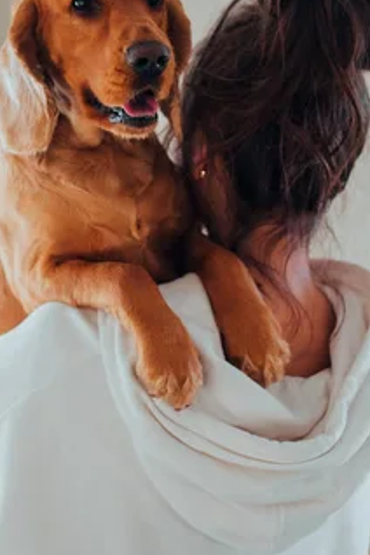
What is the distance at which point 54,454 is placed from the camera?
0.95 meters

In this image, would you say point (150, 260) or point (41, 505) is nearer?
point (41, 505)

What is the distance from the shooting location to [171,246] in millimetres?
1224

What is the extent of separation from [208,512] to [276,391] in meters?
0.14

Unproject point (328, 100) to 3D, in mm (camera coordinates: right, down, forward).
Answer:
(140, -173, 1061)

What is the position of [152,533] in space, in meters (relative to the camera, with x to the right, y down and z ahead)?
(-0.03, 0.22, 0.96)

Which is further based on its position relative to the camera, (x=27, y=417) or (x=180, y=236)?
(x=180, y=236)

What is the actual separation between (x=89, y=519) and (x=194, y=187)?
1.35 feet

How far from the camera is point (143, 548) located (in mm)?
961

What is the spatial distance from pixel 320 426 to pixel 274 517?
97 millimetres

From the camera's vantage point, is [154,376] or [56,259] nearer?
[154,376]

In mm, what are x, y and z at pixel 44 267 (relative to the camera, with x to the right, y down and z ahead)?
(-147, -10, 1136)

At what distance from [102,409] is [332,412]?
219 mm

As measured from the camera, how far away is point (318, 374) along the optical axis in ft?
3.53

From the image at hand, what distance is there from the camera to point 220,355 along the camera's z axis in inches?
39.7

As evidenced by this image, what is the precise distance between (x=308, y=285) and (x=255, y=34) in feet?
0.88

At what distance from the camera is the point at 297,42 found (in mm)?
1054

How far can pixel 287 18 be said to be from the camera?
105 cm

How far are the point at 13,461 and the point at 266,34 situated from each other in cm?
47

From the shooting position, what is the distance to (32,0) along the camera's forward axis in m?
1.20

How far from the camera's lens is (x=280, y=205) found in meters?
1.12
